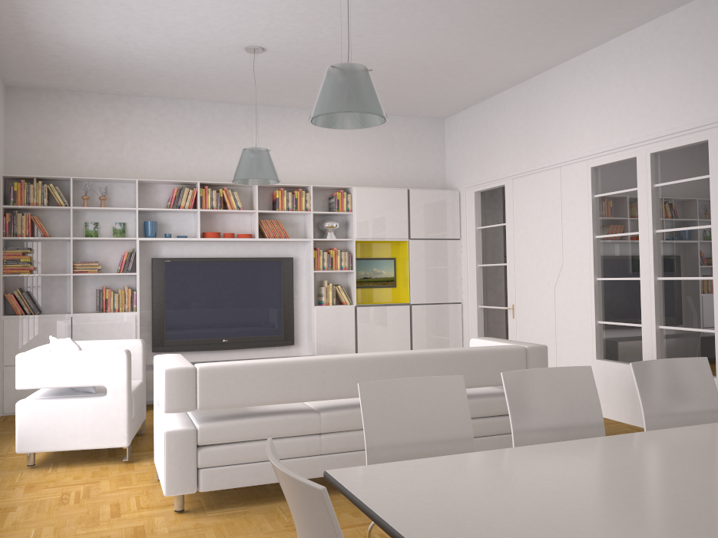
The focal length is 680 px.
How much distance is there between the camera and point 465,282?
8.80 meters

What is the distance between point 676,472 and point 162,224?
670 centimetres

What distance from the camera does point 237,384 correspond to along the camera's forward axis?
403 centimetres

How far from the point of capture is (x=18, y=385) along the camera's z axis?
4.92m

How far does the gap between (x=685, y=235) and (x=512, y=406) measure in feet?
11.2

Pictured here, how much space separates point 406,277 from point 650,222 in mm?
3488

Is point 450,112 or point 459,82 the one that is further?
point 450,112

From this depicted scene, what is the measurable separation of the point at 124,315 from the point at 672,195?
18.3 feet

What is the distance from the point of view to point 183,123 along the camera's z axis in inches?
317

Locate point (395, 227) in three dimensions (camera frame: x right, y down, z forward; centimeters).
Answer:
(47, -52, 857)

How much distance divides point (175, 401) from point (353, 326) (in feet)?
14.9

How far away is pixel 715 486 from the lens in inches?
78.1

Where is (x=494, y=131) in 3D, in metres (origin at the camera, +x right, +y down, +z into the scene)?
(1.62, -1.64, 8.10)

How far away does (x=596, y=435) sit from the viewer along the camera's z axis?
9.90ft

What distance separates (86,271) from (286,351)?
2479mm

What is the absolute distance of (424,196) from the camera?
8722 mm

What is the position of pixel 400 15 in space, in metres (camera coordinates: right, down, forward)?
(0.34, -2.09, 5.56)

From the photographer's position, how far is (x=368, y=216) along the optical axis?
27.7ft

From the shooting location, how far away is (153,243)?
7826 millimetres

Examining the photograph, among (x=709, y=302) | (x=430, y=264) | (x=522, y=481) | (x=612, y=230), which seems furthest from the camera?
(x=430, y=264)

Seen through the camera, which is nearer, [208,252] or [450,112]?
[208,252]

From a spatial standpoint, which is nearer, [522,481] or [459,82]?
[522,481]

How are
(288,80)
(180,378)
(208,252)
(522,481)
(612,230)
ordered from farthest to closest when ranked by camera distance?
(208,252), (288,80), (612,230), (180,378), (522,481)
